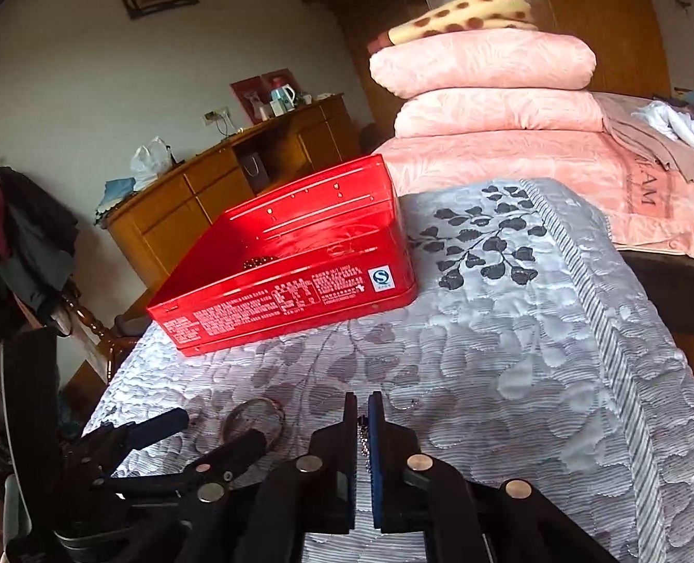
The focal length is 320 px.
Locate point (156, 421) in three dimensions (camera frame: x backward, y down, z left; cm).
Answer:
(-18.9, 9.8, 14.3)

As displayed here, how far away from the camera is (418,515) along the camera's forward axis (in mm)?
61

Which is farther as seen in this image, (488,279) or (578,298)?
(488,279)

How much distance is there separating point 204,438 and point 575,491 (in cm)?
24.2

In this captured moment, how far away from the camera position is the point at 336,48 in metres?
3.24

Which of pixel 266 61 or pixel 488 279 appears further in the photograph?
pixel 266 61

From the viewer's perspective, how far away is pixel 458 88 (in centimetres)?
74.6

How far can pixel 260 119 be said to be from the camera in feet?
7.85

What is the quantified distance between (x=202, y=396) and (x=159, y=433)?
0.192 ft

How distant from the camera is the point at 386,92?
3.54 meters

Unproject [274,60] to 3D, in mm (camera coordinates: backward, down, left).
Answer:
(-2512, -2191, 725)

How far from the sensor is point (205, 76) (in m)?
1.98

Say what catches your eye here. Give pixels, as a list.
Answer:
- bangle [253,423]

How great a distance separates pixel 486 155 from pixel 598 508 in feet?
2.42

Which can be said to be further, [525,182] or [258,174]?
[258,174]

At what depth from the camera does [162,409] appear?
9.62 inches

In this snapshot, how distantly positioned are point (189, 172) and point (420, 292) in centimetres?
171.7

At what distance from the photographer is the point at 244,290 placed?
0.24 metres
